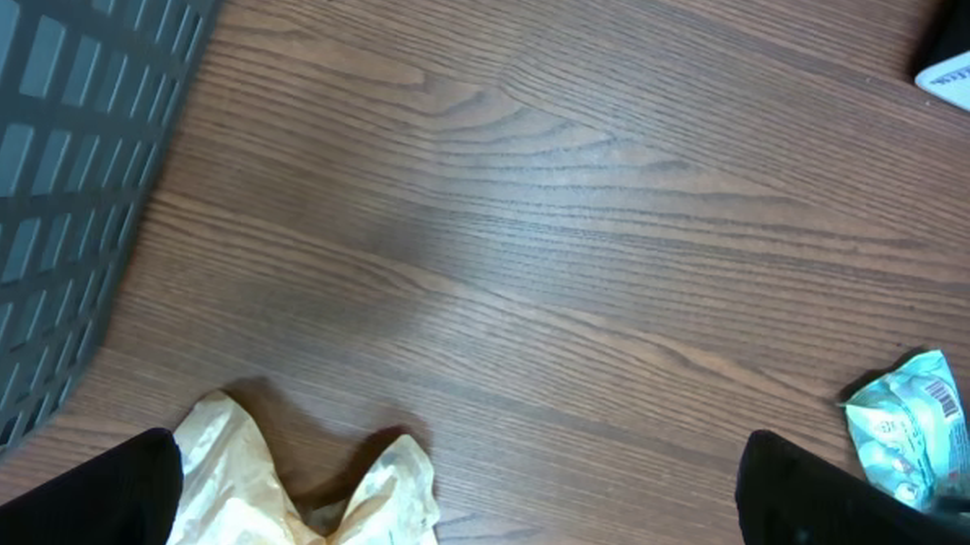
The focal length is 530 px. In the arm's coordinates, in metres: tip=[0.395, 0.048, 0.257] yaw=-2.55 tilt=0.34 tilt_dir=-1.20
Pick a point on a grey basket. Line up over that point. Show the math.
Grey basket: pixel (64, 54)
Spot straight below the gripper: (421, 275)
Gap right in the picture ~ -0.129 m
Gap up in the picture ~ 0.097 m
Picture right, in the arm's axes = (cos(yaw), sin(yaw)) = (cos(-2.55), sin(-2.55)) = (-0.830, -0.558)
Picture up, in the arm's axes = (-sin(yaw), cos(yaw)) = (0.558, -0.830)
Move = gap right * picture right + gap up * picture up = -0.129 * (-0.830, -0.558) + 0.097 * (0.558, -0.830) = (0.161, -0.009) m
Target = tip + move = (0.395, 0.048) + (0.161, -0.009) = (0.556, 0.039) m
Distance to move = sqrt(0.161**2 + (-0.009)**2) = 0.161 m
Lined up before moving (within 0.02 m)? 0.161 >= 0.02, so no
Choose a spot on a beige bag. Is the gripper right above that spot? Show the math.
Beige bag: pixel (238, 523)
Spot straight below the gripper: (421, 275)
Gap right in the picture ~ -0.109 m
Gap up in the picture ~ -0.141 m
Picture right, in the arm's axes = (cos(yaw), sin(yaw)) = (cos(-2.55), sin(-2.55)) = (-0.830, -0.558)
Picture up, in the arm's axes = (-sin(yaw), cos(yaw)) = (0.558, -0.830)
Move = gap right * picture right + gap up * picture up = -0.109 * (-0.830, -0.558) + (-0.141) * (0.558, -0.830) = (0.012, 0.178) m
Target = tip + move = (0.395, 0.048) + (0.012, 0.178) = (0.407, 0.226) m
Distance to move = sqrt(0.012**2 + 0.178**2) = 0.178 m
Lined up (within 0.02 m)? 0.178 >= 0.02, so no
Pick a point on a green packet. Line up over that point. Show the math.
Green packet: pixel (907, 423)
Spot straight below the gripper: (421, 275)
Gap right in the picture ~ 0.352 m
Gap up in the picture ~ -0.107 m
Picture right, in the arm's axes = (cos(yaw), sin(yaw)) = (cos(-2.55), sin(-2.55)) = (-0.830, -0.558)
Picture up, in the arm's axes = (-sin(yaw), cos(yaw)) = (0.558, -0.830)
Move = gap right * picture right + gap up * picture up = 0.352 * (-0.830, -0.558) + (-0.107) * (0.558, -0.830) = (-0.352, -0.108) m
Target = tip + move = (0.395, 0.048) + (-0.352, -0.108) = (0.043, -0.060) m
Distance to move = sqrt((-0.352)**2 + (-0.108)**2) = 0.368 m
Lined up before moving (within 0.02 m)? 0.368 >= 0.02, so no
